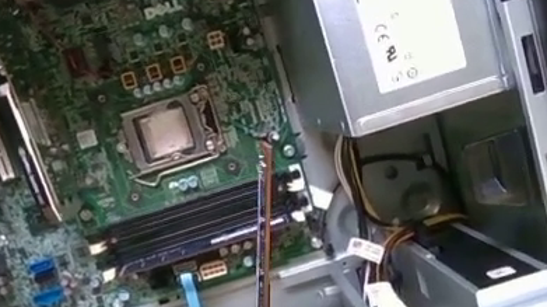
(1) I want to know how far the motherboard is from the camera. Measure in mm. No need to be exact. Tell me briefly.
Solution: Roughly 401 mm.
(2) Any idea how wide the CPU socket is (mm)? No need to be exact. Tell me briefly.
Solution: I'd put it at 66 mm.
